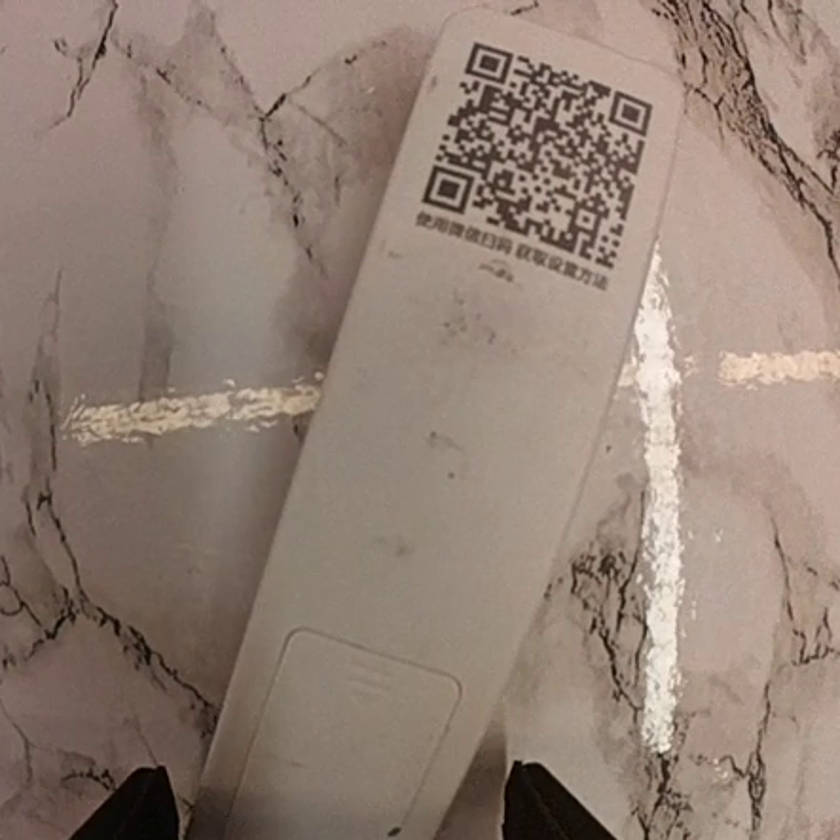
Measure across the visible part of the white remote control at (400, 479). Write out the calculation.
Physical size ≈ 3.3 cm
Edges: (304, 448), (564, 532)
Size in the image = √((564 − 304)² + (532 − 448)²) = 273 px
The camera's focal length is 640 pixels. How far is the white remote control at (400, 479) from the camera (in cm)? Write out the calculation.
Distance = focal length × physical size / size in the image = 640 × 3.3 / 273 = 7.7 cm
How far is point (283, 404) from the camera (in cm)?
9.9
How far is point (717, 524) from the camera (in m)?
0.092
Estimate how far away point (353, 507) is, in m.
0.078
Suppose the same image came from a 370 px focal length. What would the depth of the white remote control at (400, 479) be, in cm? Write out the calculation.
Distance = focal length × physical size / size in the image = 370 × 3.3 / 273 = 4.5 cm
